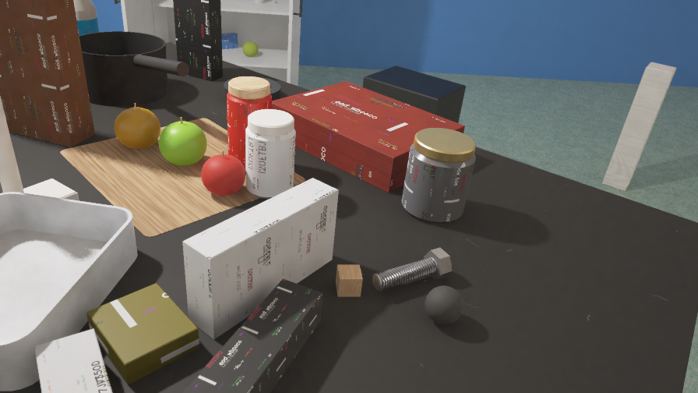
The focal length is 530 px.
Measured in 3D, the distance from the box near (142, 332) to the surface at (237, 359) is 0.10 m.
The surface at (89, 246) is at a depth of 0.62 m.
Looking through the camera, the bolt near (415, 270) is about 0.60 m away.
